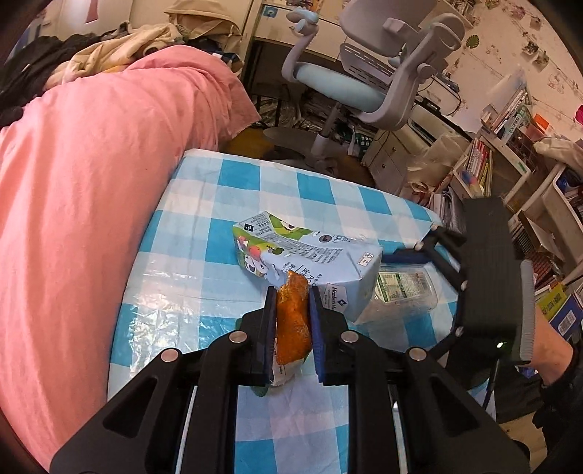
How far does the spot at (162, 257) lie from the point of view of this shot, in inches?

Close to 7.5 in.

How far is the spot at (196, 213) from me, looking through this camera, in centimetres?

It's 23.4 cm away.

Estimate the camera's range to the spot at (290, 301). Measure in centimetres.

11.5 cm, roughly.

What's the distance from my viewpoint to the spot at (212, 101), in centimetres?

About 39.1 cm from the camera.

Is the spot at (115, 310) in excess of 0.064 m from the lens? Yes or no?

yes

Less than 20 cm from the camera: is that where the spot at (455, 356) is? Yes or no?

yes

